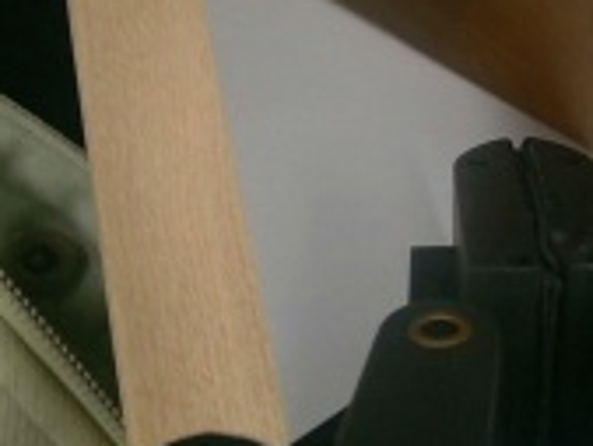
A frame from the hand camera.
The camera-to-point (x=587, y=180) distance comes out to nine centimetres.
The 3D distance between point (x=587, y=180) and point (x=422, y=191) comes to six centimetres.
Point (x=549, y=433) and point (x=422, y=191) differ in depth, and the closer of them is point (x=549, y=433).
